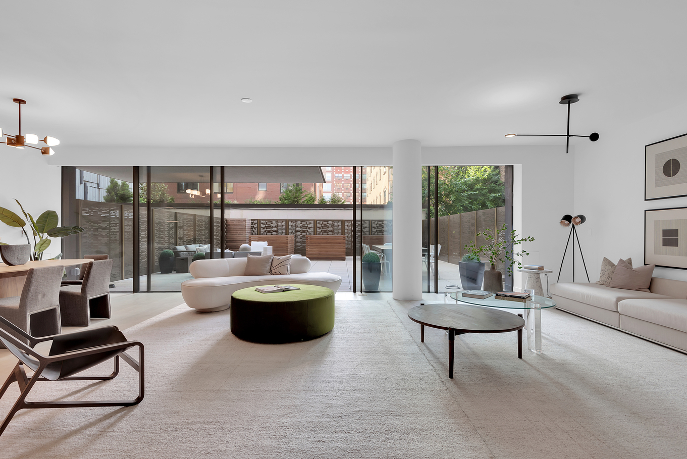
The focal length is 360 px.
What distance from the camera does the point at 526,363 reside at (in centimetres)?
331

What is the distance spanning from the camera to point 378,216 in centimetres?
693

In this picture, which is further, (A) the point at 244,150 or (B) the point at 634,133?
(A) the point at 244,150

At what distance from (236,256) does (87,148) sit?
11.3 feet

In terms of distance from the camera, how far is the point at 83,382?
109 inches

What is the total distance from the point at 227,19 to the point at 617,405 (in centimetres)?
392

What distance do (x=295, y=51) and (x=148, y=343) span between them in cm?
326

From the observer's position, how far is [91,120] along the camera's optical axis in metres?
5.04

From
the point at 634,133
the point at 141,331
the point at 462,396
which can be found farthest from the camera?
the point at 634,133

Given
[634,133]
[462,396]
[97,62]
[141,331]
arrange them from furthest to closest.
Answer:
[634,133]
[141,331]
[97,62]
[462,396]

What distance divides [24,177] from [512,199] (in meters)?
8.79

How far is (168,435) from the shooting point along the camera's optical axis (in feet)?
6.82

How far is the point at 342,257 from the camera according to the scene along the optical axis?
1156cm

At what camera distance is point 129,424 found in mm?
2186

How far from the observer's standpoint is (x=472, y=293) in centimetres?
415

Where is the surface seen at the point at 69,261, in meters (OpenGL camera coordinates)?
(-3.77, -0.44, -4.86)

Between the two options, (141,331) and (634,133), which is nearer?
(141,331)

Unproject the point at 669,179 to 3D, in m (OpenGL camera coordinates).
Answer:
(4.18, 0.64, -4.72)

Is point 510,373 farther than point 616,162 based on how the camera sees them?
No

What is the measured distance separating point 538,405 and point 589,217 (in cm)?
482

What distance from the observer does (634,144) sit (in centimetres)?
529

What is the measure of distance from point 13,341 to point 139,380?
2.91 feet

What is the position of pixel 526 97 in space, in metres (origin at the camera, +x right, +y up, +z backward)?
(2.13, 1.54, -4.25)
